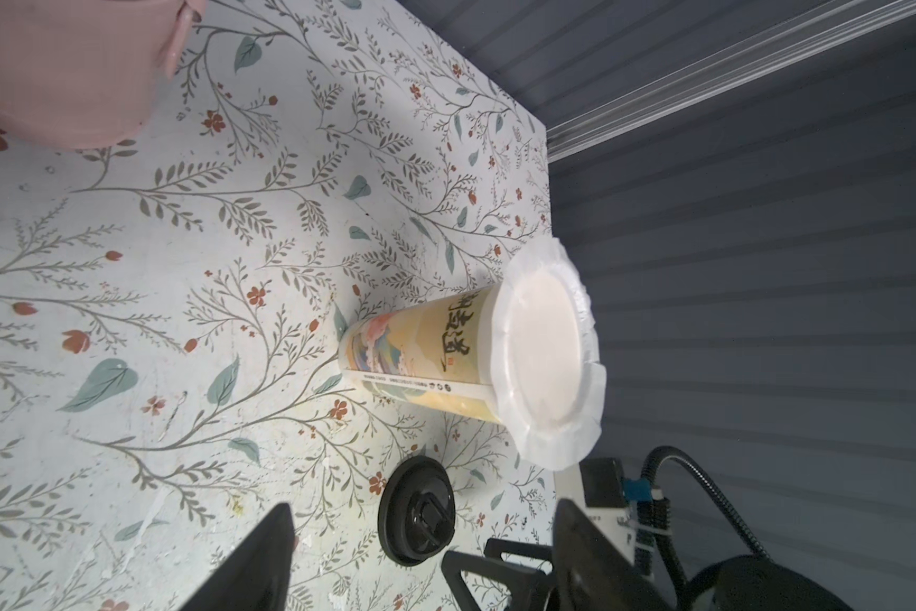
1. How far am I from the black lid located at (416,505), measured at the fingertips in centimeters?
about 24.6 centimetres
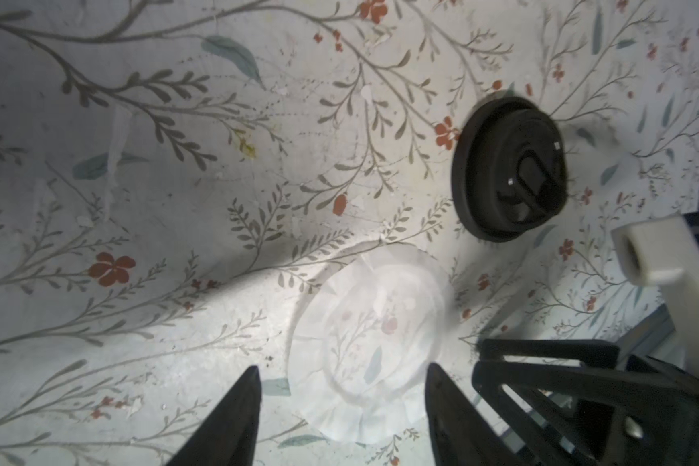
2. How far am I from the black lid, measured at the fingertips in centimeters?
about 14.5 centimetres
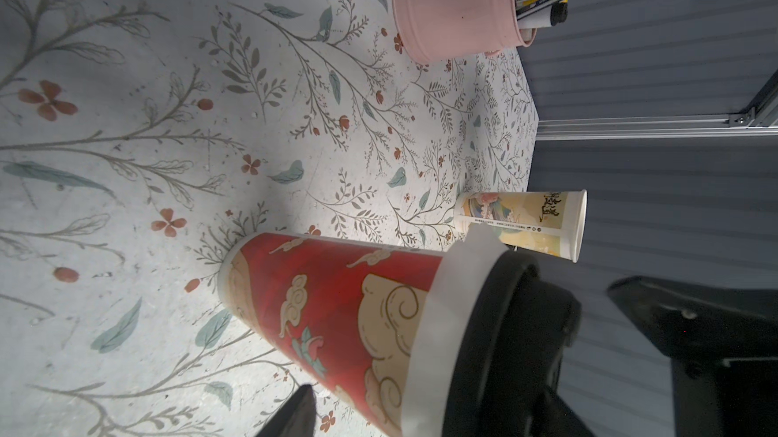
3. How far am I from the pink pen holder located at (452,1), measured at the fingertips in centimeters?
about 28.4 centimetres
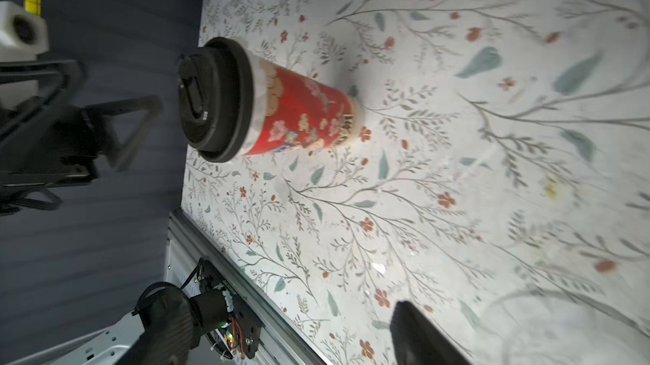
4. How far am I from the black lid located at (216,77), measured at the fingertips in centimeters?
about 14.7 centimetres
